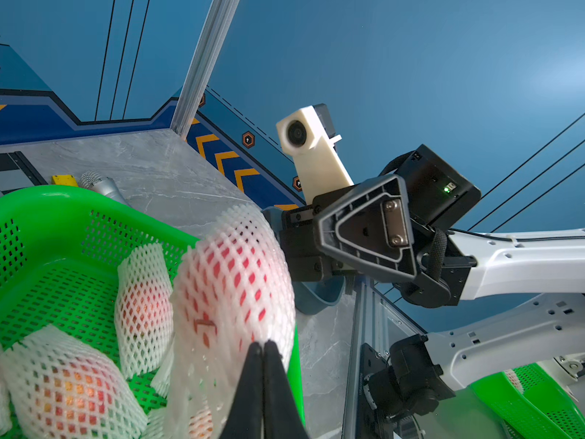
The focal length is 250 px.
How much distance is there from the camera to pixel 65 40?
0.37m

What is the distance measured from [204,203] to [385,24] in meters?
0.54

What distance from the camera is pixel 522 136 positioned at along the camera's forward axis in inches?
21.87

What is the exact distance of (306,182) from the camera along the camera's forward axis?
23.1 cm

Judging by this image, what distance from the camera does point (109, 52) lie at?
0.44 meters

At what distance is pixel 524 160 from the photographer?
0.57 m

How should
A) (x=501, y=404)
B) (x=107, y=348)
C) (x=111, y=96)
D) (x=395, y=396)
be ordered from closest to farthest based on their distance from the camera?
(x=107, y=348) < (x=395, y=396) < (x=111, y=96) < (x=501, y=404)

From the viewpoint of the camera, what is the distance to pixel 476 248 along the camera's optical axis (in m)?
0.29

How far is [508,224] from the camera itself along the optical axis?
0.61 m

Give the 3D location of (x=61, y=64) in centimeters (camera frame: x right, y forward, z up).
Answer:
(-40.8, 38.4, 25.5)

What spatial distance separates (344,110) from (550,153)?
1.354ft

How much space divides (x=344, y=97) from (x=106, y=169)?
0.56 meters

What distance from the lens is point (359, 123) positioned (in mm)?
625

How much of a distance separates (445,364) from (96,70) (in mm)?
779

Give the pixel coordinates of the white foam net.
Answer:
(233,280)

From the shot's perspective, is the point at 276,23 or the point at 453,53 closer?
the point at 453,53

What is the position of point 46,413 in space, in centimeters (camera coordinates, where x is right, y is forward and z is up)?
(-19.8, 17.8, -14.7)

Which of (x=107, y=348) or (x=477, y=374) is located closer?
(x=107, y=348)
